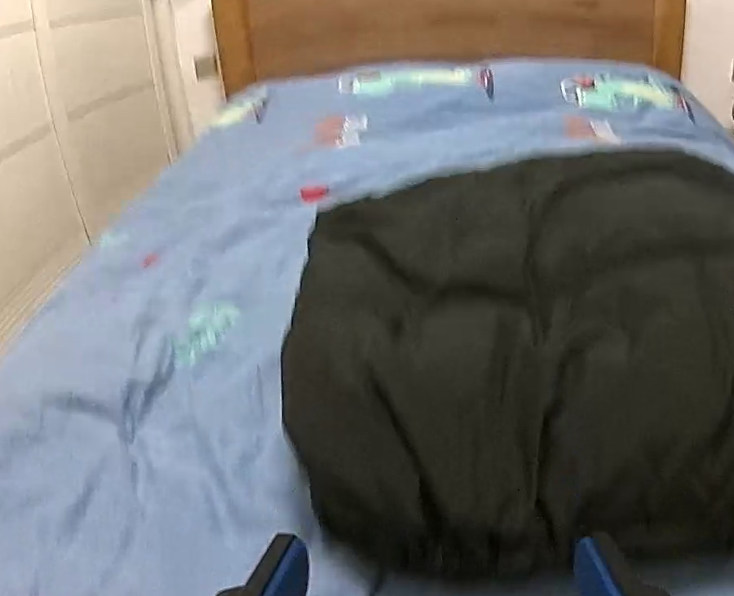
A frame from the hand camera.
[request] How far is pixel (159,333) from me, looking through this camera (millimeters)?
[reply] 480 millimeters.
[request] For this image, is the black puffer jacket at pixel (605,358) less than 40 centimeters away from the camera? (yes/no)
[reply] Yes.
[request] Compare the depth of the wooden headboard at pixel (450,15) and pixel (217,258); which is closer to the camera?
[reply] Pixel (217,258).
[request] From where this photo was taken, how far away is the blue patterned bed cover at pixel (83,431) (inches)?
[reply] 14.5 inches.
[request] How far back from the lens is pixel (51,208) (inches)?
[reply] 43.6 inches.
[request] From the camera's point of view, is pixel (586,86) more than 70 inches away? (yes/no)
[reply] No.
